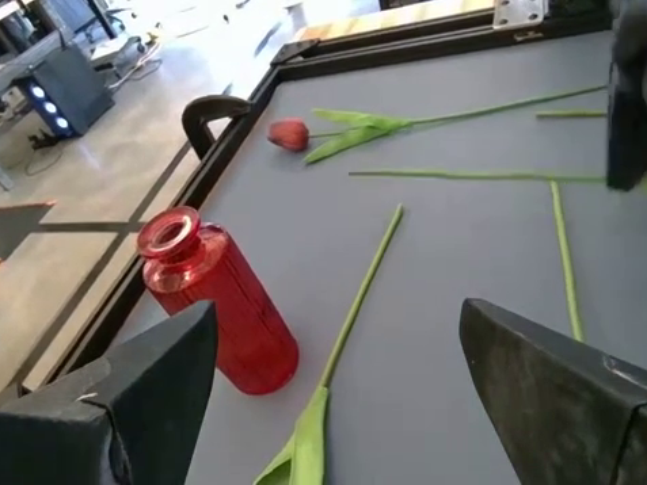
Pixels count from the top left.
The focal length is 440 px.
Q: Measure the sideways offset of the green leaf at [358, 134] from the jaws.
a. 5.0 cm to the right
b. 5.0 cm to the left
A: a
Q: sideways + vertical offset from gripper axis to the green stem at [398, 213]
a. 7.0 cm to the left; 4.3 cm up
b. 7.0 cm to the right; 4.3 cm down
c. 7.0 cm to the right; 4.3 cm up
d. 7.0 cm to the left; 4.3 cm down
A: b
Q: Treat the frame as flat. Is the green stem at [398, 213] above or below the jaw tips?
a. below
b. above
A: b
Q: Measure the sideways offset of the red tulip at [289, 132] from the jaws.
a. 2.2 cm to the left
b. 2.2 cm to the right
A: a
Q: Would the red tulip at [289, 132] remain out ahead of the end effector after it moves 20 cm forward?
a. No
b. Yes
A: b
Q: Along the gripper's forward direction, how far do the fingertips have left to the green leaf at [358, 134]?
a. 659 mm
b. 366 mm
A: b
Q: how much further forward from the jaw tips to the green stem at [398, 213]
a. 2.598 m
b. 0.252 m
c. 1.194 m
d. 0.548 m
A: b
